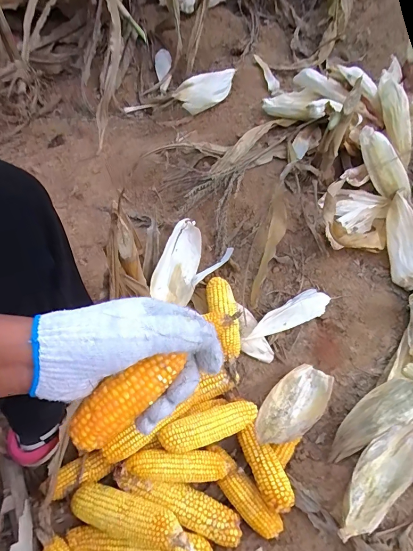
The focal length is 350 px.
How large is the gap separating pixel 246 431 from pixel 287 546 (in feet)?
0.527

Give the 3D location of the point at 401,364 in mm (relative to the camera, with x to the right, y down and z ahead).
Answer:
(376, 171, 678)

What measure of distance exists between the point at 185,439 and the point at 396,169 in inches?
29.08

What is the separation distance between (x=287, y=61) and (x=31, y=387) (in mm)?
1246

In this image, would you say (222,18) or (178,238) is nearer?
(178,238)

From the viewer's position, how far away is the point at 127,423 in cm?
25.8

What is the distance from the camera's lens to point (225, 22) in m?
1.139

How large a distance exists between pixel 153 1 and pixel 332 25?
60.9 centimetres

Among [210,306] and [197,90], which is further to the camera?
[197,90]

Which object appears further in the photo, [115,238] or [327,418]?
[327,418]

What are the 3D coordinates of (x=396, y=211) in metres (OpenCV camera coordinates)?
(0.419, -0.140, 0.783)

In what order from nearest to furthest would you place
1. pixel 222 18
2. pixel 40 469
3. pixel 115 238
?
pixel 115 238
pixel 40 469
pixel 222 18

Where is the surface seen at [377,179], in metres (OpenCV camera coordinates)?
(0.397, -0.223, 0.821)

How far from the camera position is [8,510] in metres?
0.535

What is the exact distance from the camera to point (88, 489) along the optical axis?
1.777 feet

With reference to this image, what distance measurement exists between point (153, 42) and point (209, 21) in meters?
0.186

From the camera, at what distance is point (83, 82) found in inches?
37.96

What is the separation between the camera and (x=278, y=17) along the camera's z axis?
124.8 centimetres

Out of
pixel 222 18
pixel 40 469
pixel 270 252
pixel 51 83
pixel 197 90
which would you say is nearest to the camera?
pixel 40 469

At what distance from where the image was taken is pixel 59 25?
3.454 feet

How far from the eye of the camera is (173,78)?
103.3cm

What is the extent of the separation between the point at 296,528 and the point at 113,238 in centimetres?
49.7

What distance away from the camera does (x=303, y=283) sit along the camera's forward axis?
0.752 meters
